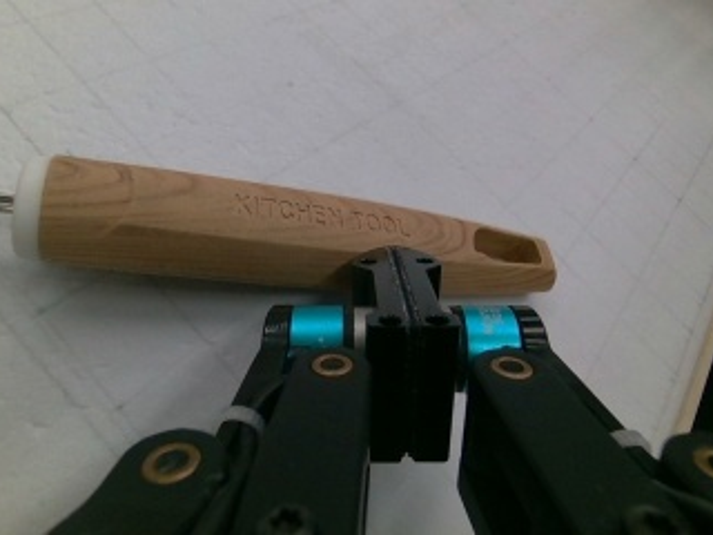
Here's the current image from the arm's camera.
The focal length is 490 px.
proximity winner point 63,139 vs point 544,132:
Point 63,139
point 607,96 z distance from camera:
0.219m
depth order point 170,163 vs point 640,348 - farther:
Point 640,348
